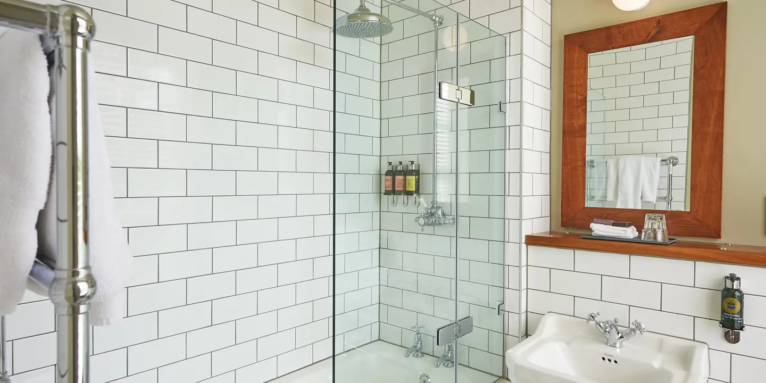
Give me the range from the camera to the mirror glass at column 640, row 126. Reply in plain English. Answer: Along the camera's viewing axis, the mirror glass at column 640, row 126 is 2.26 meters out.
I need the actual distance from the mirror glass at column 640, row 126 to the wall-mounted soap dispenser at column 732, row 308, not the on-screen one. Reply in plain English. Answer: The 3D distance between the mirror glass at column 640, row 126 and the wall-mounted soap dispenser at column 732, row 308 comes to 0.81 meters.
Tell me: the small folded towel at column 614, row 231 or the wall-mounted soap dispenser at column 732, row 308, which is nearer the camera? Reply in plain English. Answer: Of the wall-mounted soap dispenser at column 732, row 308 and the small folded towel at column 614, row 231, the one nearer the lens is the wall-mounted soap dispenser.
